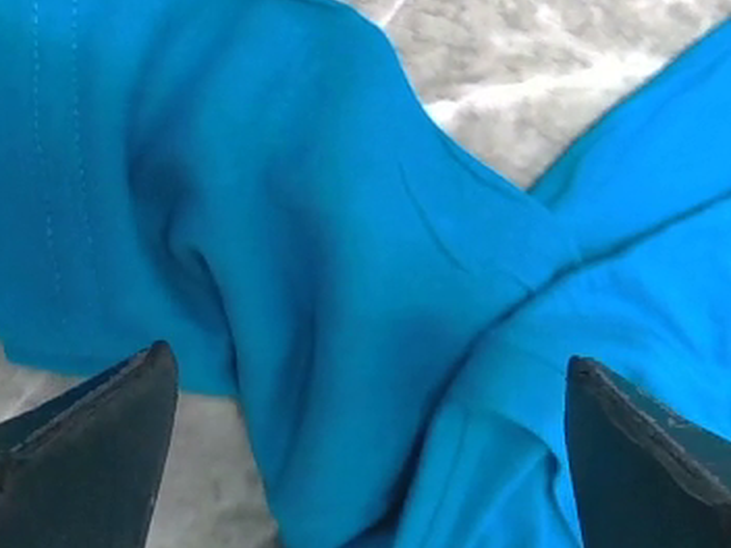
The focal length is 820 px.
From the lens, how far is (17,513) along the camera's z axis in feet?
0.301

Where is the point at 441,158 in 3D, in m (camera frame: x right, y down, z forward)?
(0.018, -0.027, 0.192)

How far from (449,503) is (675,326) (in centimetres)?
10.9

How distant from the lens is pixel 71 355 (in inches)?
6.75

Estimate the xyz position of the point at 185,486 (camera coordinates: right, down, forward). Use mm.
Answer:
(-43, 51, 197)

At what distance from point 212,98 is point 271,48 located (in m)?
0.016

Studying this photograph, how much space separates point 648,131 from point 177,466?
16.1 centimetres

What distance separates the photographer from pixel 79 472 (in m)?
0.108

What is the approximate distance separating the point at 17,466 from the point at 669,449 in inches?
3.00

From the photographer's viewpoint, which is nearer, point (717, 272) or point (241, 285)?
point (241, 285)

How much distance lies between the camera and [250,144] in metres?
0.168

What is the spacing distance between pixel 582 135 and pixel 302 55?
93 millimetres

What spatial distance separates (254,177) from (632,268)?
0.127 m

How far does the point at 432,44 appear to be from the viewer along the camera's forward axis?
195mm

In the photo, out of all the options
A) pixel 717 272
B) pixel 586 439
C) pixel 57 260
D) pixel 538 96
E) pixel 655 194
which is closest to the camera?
pixel 586 439

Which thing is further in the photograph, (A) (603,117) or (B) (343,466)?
(A) (603,117)

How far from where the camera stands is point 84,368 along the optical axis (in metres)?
0.174

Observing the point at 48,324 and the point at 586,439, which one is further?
the point at 48,324

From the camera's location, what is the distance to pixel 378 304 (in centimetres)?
18.4

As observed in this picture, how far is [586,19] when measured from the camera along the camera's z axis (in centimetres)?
21.6

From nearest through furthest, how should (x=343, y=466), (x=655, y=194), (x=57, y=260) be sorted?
(x=57, y=260) → (x=343, y=466) → (x=655, y=194)

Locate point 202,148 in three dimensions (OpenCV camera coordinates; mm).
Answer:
(-33, -25, 166)

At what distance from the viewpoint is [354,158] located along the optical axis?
0.177 metres
